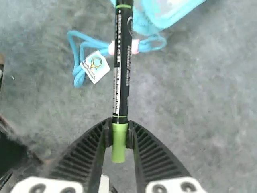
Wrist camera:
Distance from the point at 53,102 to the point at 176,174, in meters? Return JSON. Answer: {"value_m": 0.21}
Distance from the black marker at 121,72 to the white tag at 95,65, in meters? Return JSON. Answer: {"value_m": 0.13}
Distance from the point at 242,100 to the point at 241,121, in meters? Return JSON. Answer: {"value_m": 0.03}
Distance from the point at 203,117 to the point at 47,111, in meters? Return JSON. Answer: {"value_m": 0.22}
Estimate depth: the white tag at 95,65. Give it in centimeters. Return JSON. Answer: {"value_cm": 24}
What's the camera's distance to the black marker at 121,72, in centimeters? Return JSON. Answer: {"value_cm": 12}
